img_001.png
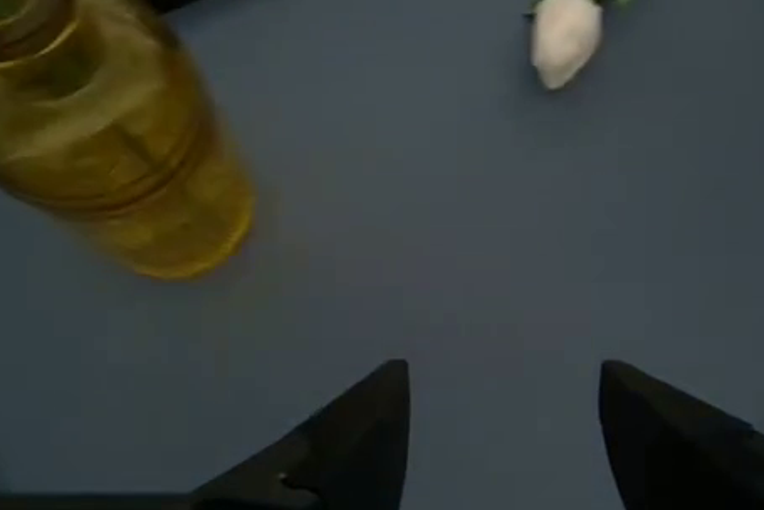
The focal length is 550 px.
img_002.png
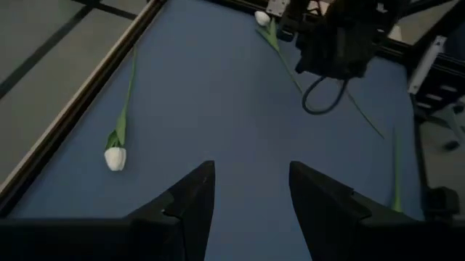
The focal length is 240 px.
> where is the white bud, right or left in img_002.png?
Left.
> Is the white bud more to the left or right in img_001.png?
Right.
